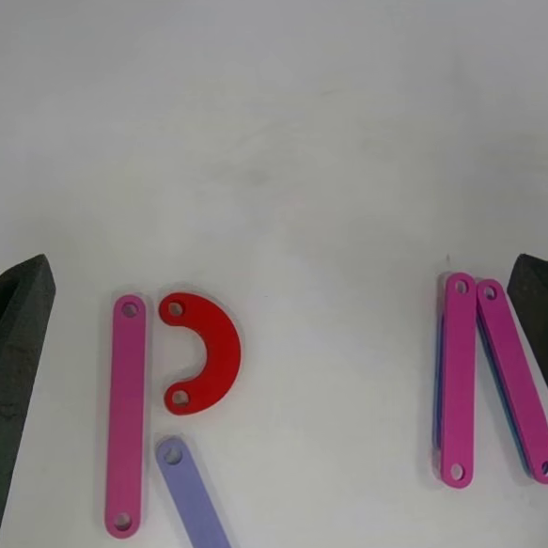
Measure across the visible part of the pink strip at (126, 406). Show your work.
True size ≈ 12.9 cm
Edge pixels: (121, 538), (132, 296)
Size in the image = √((132 - 121)² + (538 - 296)²) = 242 px
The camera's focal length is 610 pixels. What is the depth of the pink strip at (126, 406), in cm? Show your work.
Depth = focal length × true size / size in the image = 610 × 12.9 / 242 = 32.5 cm
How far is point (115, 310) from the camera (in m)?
0.337
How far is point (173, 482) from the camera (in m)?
0.325
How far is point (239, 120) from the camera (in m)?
0.388
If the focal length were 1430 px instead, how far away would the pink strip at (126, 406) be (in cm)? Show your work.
Depth = focal length × true size / size in the image = 1430 × 12.9 / 242 = 76.2 cm
